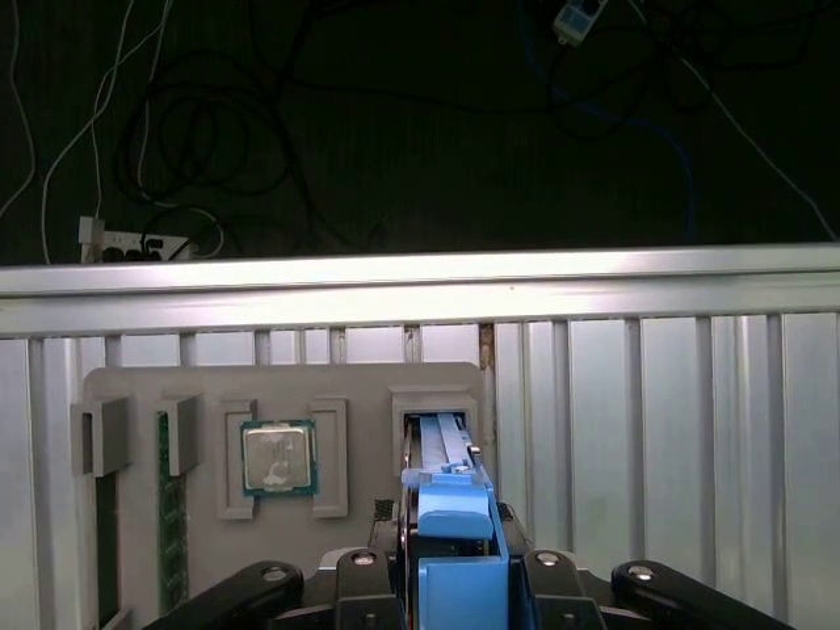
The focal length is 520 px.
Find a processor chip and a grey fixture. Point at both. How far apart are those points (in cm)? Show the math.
Processor chip: at (278, 461), depth ≈ 25.6 cm
Grey fixture: at (211, 395), depth ≈ 26.5 cm
Offset across the image ≈ 4.8 cm
Depth offset = 26.5 - 25.6 = 0.9 cm
Distance = √(offset across the image² + depth offset²) = √(4.8² + 0.9²) = 4.9 cm
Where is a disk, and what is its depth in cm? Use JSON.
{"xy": [445, 453], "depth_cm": 17.5}
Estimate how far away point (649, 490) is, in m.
0.283
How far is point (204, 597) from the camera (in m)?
0.094
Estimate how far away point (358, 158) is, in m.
1.093
